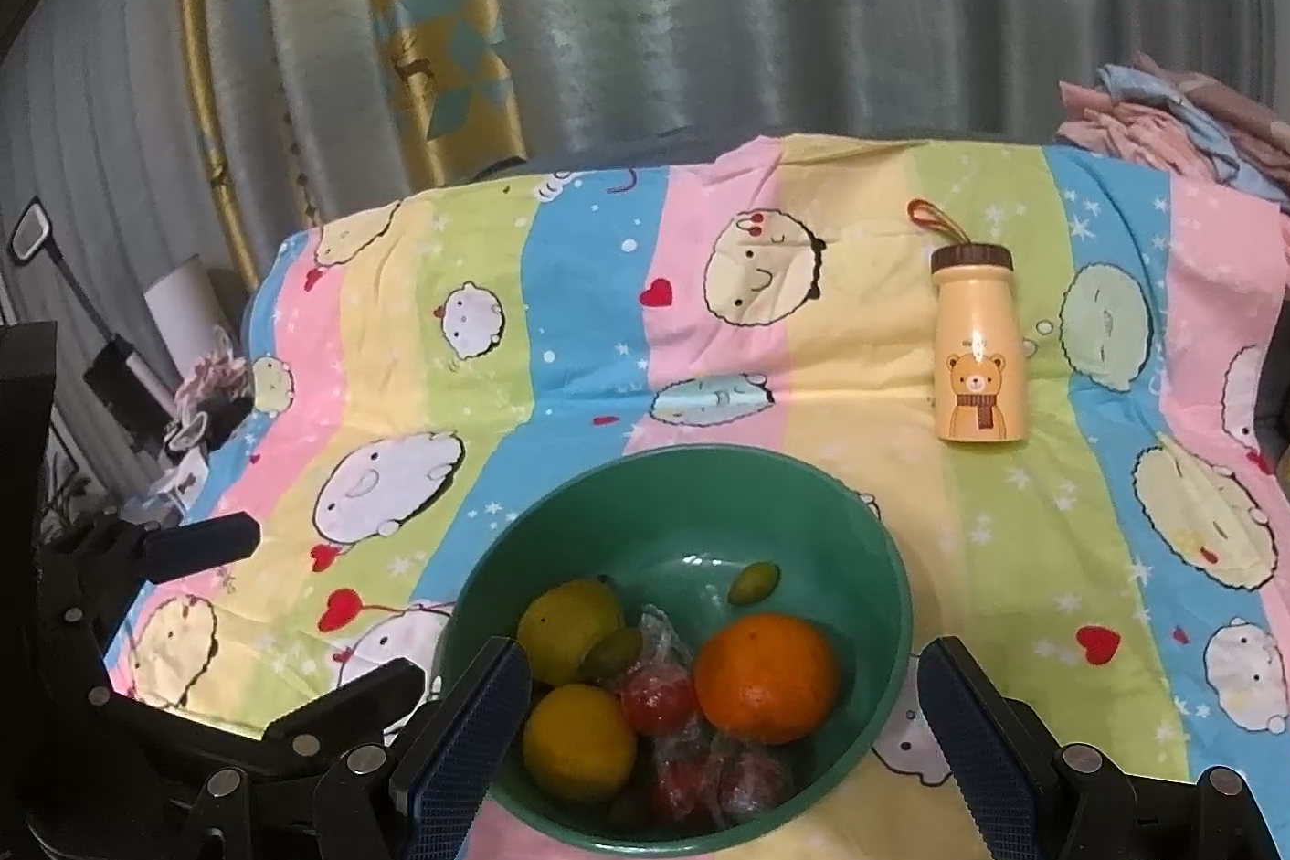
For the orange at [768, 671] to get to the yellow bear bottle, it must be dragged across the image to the right.
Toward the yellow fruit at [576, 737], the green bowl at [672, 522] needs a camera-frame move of 3.5 centimetres to the left, 8.8 centimetres down and 9.9 centimetres back.
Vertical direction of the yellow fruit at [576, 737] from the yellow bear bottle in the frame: down
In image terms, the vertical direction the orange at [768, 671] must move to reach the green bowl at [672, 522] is up.
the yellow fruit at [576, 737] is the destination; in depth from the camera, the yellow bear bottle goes closer
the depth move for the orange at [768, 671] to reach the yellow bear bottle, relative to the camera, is farther
